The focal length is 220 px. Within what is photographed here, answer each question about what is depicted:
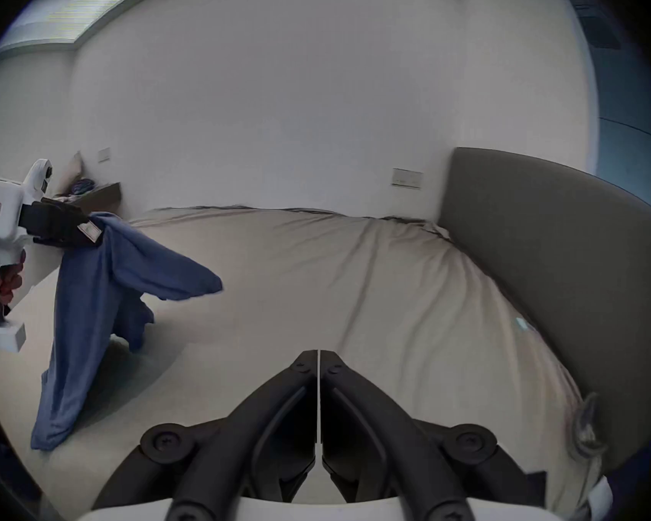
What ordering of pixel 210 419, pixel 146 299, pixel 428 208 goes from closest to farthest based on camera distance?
pixel 210 419 → pixel 146 299 → pixel 428 208

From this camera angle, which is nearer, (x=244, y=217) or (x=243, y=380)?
(x=243, y=380)

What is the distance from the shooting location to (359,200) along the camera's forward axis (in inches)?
47.84

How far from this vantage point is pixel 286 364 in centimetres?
38.1

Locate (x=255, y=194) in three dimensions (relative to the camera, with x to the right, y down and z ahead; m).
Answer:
(-0.409, -0.388, 1.196)

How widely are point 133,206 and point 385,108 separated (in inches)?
71.90

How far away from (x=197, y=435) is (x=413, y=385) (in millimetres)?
411

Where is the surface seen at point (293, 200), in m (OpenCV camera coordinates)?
(-0.183, -0.349, 1.218)

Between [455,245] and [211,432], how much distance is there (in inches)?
46.38

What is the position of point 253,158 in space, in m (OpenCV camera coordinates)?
(-0.400, -0.573, 1.092)

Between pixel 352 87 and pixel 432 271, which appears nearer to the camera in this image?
pixel 432 271

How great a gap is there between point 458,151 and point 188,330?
1389 mm

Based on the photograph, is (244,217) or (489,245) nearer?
(489,245)

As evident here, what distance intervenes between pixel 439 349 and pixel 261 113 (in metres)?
1.281

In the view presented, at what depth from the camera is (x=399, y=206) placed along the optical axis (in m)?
1.219

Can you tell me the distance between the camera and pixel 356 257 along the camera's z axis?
78.7 cm

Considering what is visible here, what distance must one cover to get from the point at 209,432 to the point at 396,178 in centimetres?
128.9

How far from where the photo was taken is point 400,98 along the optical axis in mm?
914

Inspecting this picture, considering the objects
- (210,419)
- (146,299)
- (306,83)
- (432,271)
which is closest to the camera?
(210,419)

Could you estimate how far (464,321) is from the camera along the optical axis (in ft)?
1.663

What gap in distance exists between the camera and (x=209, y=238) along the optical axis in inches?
32.78

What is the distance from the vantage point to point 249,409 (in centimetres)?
6.1

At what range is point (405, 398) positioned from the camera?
1.071 ft
